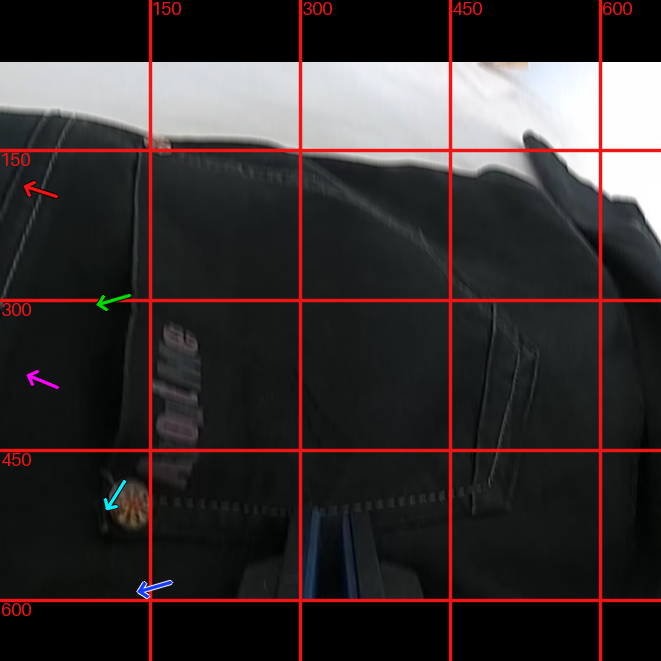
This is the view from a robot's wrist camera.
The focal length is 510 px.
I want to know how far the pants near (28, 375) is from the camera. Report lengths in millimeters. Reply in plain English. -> The pants near (28, 375) sits about 105 millimetres away.
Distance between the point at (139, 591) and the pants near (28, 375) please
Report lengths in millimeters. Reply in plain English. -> They're about 57 millimetres apart.
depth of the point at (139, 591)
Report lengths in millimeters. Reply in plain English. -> Roughly 99 millimetres from the viewpoint.
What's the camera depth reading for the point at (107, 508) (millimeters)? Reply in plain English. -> About 104 millimetres.
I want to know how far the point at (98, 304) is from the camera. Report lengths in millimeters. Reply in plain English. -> I'd estimate 124 millimetres.
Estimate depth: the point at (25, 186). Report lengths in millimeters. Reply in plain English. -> Maybe 122 millimetres.
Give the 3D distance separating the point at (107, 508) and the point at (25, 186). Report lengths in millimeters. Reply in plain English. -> Straight line: 91 millimetres.
